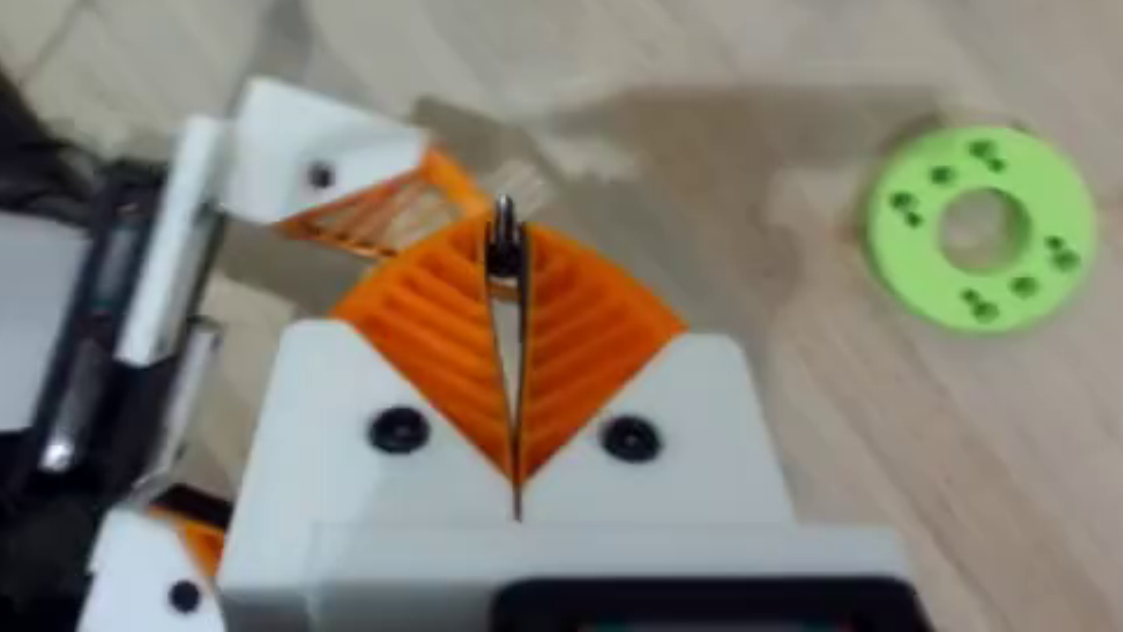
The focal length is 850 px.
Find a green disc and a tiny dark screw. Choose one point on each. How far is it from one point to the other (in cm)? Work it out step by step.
Green disc: pixel (963, 162), depth ~ 36.0 cm
Tiny dark screw: pixel (399, 425), depth ~ 14.4 cm
Difference in the image plane ~ 22.1 cm
Depth difference = 36.0 - 14.4 = 21.6 cm
Straight-line distance = sqrt(difference in the image plane**2 + depth difference**2) = sqrt(22.1**2 + 21.6**2) = 30.9 cm
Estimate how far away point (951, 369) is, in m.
0.388
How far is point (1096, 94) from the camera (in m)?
0.368
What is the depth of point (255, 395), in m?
0.443
